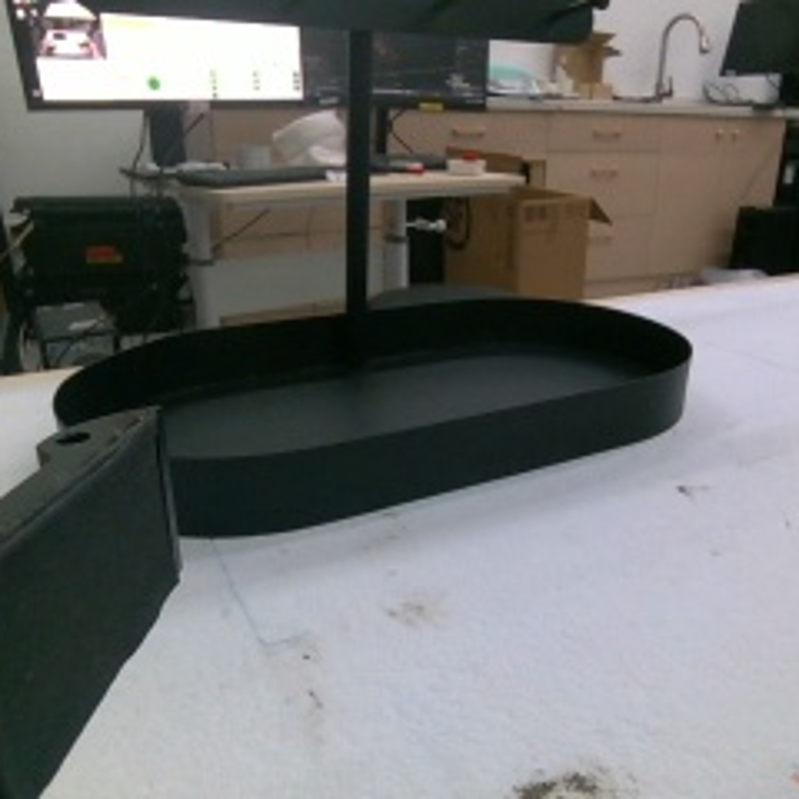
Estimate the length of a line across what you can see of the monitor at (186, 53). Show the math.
Real span ≈ 56.0 cm
Opposite edges: (34, 53), (301, 53)
Span in the image = 301 − 34 = 267 px
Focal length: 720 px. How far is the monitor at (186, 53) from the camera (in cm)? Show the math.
Depth = focal length × real span ÷ span in the image = 720 × 56.0 ÷ 267 = 151.0 cm
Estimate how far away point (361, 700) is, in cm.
17.7
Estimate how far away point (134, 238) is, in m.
2.656
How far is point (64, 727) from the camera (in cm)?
6.5
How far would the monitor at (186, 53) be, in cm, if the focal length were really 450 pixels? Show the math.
Depth = focal length × real span ÷ span in the image = 450 × 56.0 ÷ 267 = 94.4 cm
